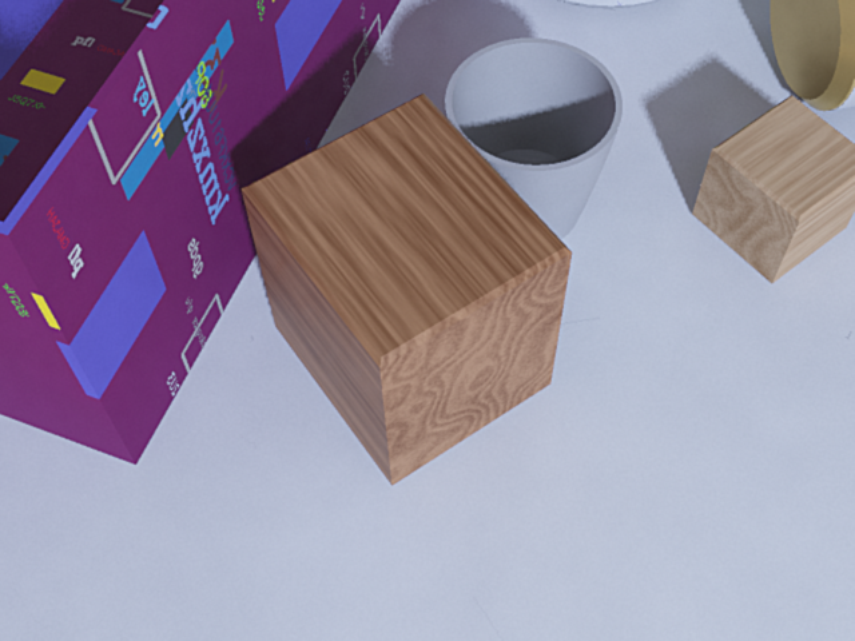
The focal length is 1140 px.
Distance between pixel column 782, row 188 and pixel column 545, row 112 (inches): 2.7
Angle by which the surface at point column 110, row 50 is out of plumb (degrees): 90
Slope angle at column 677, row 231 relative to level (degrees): 0
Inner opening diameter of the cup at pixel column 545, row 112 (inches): 1.7
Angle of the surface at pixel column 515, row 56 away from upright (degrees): 6
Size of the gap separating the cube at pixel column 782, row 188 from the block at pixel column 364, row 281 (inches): 2.7
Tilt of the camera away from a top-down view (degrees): 32
